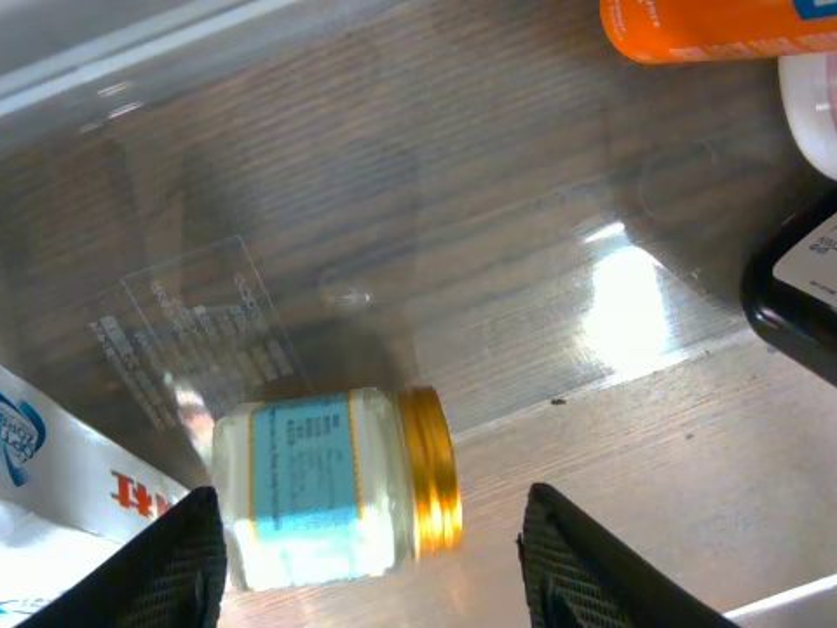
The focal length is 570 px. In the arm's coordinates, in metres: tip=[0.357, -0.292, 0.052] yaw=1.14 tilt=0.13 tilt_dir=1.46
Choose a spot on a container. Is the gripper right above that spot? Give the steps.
Container: pixel (335, 477)
Going straight down, the gripper lands at: (356, 416)
Error right in the image ≈ -0.005 m
Error up in the image ≈ -0.008 m
Image right, in the arm's axes = (cos(yaw), sin(yaw)) = (cos(1.14), sin(1.14)) = (0.418, 0.909)
Image up, in the arm's axes = (-sin(yaw), cos(yaw)) = (-0.909, 0.418)
Move = error right × image right + error up × image up = -0.005 × (0.418, 0.909) + (-0.008) × (-0.909, 0.418) = (0.005, -0.008) m
Target = tip + move = (0.357, -0.292) + (0.005, -0.008) = (0.362, -0.300) m
Distance to move = √(0.005² + (-0.008)²) = 0.009 m
Lined up (within 0.02 m)? 0.009 < 0.02, so yes
